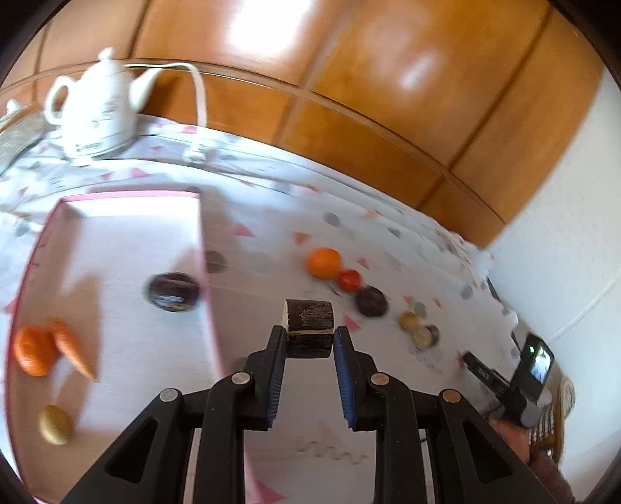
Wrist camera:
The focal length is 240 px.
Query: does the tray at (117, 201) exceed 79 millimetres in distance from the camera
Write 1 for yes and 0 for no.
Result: 1
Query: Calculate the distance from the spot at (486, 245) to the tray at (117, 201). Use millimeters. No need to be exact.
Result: 989 millimetres
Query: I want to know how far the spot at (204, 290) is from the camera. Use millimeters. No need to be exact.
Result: 175 millimetres
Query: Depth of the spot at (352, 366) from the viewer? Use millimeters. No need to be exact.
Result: 81 millimetres
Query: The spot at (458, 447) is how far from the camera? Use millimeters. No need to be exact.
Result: 39 millimetres
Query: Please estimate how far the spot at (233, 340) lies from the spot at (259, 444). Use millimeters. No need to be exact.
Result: 91 millimetres
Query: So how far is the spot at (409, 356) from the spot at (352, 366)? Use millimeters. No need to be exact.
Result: 233 millimetres
